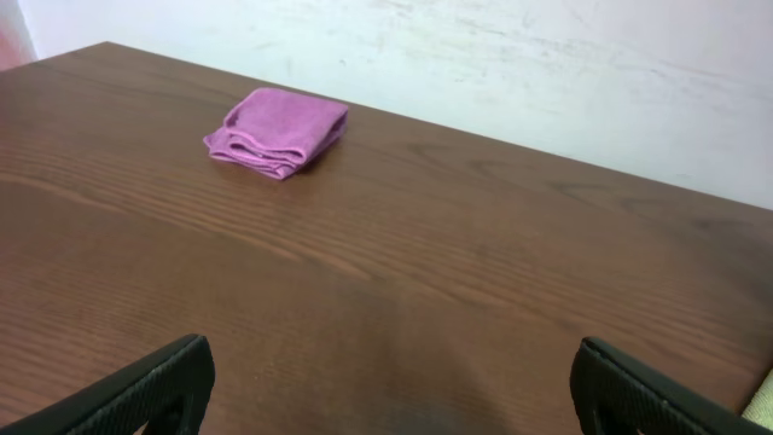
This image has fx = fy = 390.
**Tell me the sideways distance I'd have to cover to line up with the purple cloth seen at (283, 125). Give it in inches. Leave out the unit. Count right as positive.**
-4.7

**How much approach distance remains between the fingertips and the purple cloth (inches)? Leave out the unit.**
14.7

